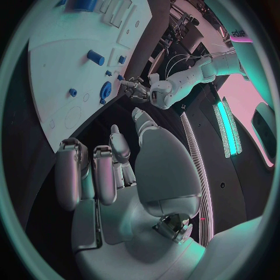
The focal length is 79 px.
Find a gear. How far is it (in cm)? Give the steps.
Pixel: (106, 90)
Endpoints: (100, 102), (110, 82)
Span in pixels = √((110 − 100)² + (102 − 82)²) = 22 px
Actual span ≈ 7.4 cm
Distance from the camera = focal length × actual span ÷ span in pixels = 79 × 7.4 ÷ 22 = 26.6 cm
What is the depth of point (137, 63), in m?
0.422
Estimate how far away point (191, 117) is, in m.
2.031
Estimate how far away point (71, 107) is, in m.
0.151
